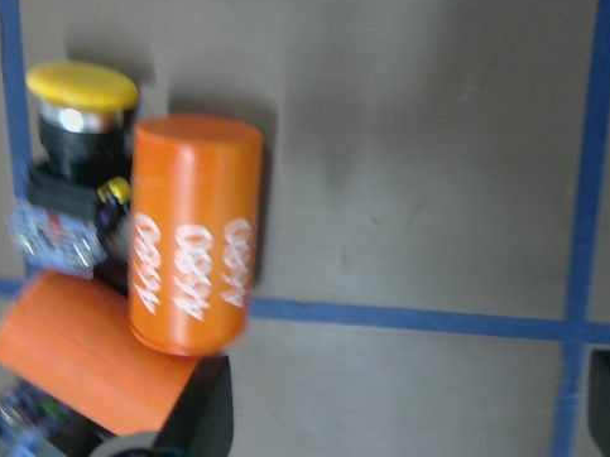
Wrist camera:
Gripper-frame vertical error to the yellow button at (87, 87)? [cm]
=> up 7.6 centimeters
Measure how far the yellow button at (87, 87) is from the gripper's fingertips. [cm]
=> 15.3 centimeters
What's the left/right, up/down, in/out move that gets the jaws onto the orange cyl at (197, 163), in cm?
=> left 7.0 centimeters, up 4.9 centimeters and forward 5.1 centimeters
